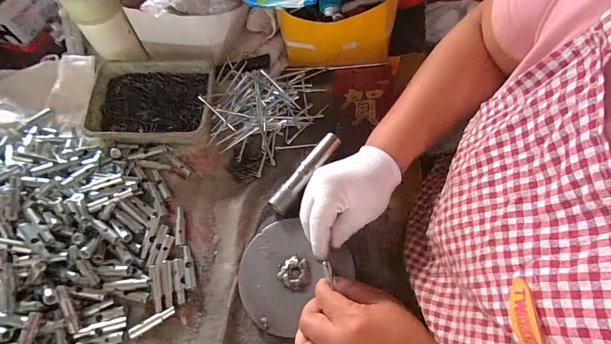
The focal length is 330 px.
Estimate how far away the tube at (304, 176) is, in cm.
41.8
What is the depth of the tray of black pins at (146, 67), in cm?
47.8
